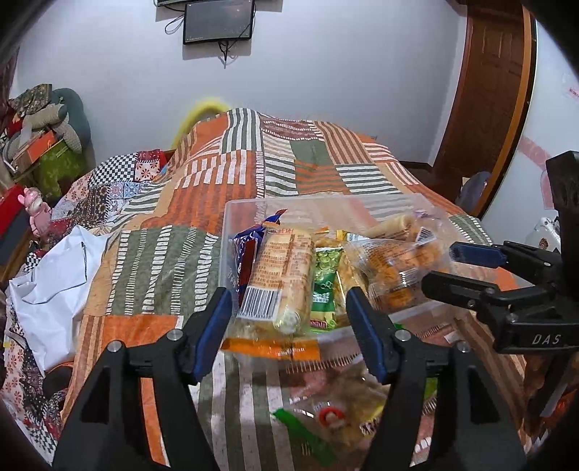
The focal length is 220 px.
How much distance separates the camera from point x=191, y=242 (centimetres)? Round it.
25 cm.
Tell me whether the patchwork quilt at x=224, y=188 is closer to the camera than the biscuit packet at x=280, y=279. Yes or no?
No.
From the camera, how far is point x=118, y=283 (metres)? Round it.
0.21 m.
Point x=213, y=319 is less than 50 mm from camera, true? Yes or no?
No.
